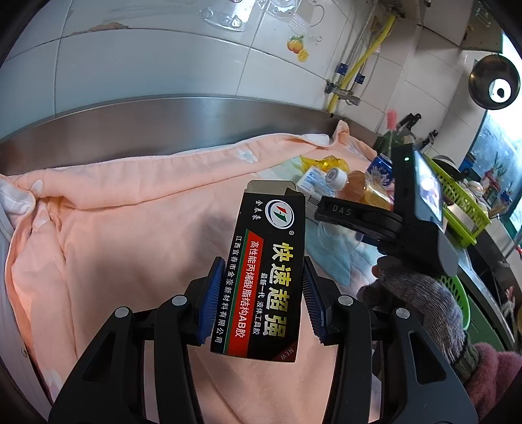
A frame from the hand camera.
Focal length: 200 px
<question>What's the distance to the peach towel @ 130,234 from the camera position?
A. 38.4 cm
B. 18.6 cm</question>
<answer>B. 18.6 cm</answer>
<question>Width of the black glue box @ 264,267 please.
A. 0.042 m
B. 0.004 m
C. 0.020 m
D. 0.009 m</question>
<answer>A. 0.042 m</answer>
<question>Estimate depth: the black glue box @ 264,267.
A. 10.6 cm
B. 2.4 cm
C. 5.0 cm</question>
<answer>A. 10.6 cm</answer>
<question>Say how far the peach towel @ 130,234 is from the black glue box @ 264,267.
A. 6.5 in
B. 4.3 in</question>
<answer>A. 6.5 in</answer>
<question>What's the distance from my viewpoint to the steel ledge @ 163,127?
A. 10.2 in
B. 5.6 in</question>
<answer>A. 10.2 in</answer>
